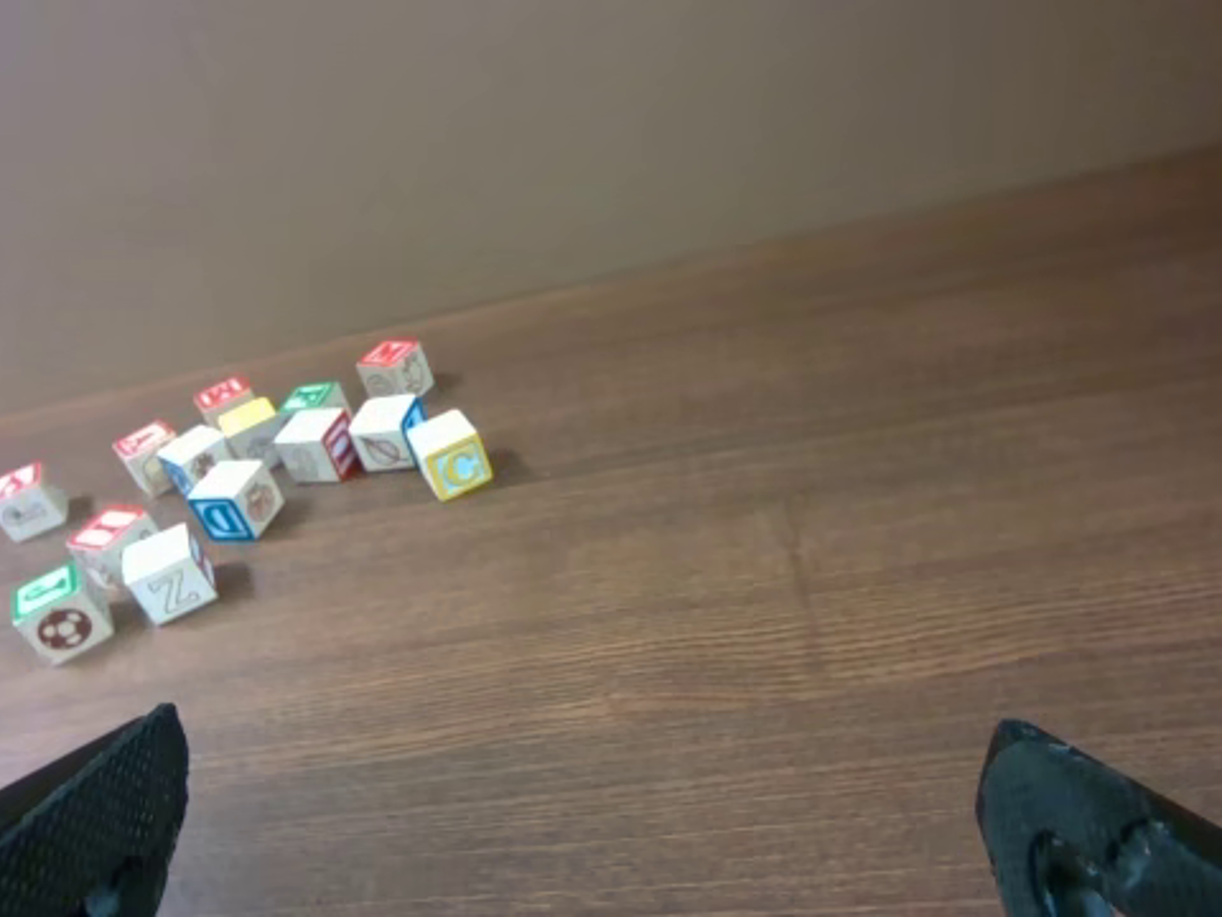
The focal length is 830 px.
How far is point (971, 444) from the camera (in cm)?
36.1
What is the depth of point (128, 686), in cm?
35.5
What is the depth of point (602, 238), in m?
0.58
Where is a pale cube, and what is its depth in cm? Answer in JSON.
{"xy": [26, 505], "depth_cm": 47.2}
